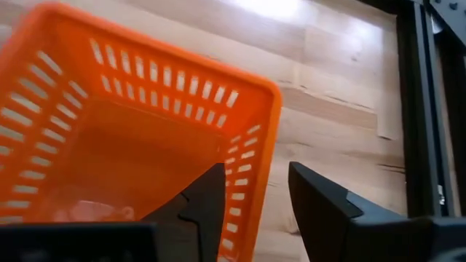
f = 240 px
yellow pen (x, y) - yellow pen not visible
axial distance tip to the red basket at pixel 110,146 - 3 cm
